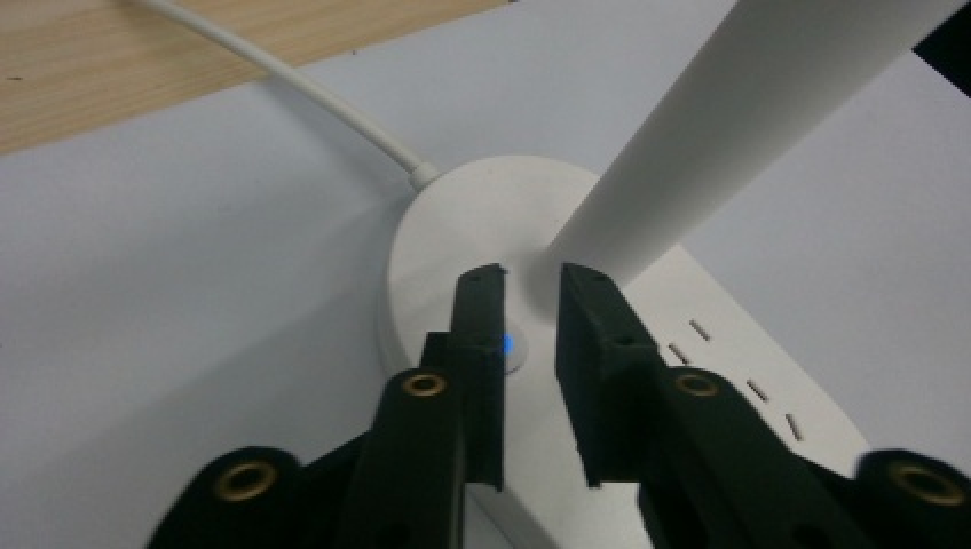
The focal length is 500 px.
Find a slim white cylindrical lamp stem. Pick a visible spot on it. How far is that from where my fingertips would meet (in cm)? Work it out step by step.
Where the fingertips would meet: at (528, 307), depth ≈ 11.4 cm
Slim white cylindrical lamp stem: at (793, 51), depth ≈ 6.6 cm
Forward = object depth − fingertip depth = 6.6 − 11.4 = -4.8 cm
Right of the fingertips ≈ 3.2 cm
Down from the fingertips ≈ -3.7 cm
Straight-line distance = √(forward² + right² + down²) = √((-4.8)² + 3.2² + (-3.7)²) = 6.9 cm
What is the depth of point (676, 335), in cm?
14.9
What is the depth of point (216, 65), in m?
0.208
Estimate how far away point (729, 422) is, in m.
0.061
